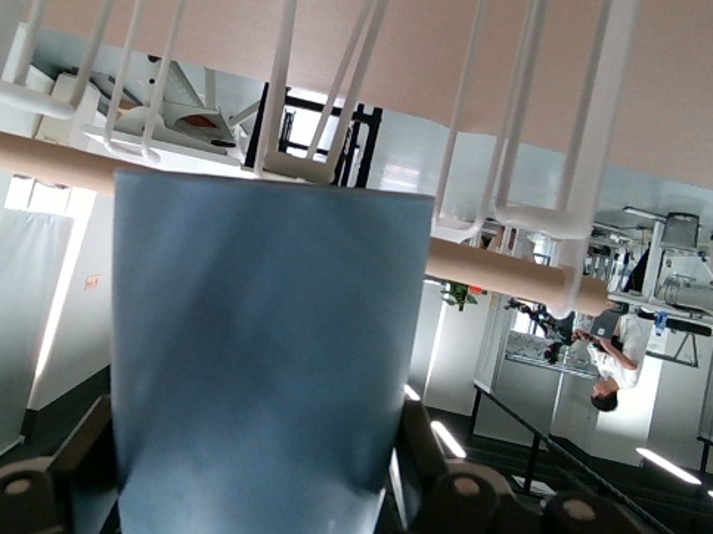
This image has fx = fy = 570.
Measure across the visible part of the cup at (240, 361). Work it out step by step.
Physical span ≈ 6.3 cm
Endpoints: (112, 359), (409, 365)
Span in the image = sqrt((409 - 112)^2 + (365 - 359)^2) = 297 px
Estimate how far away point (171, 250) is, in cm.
10.5
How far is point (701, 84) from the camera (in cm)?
39.4
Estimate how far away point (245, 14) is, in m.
0.46
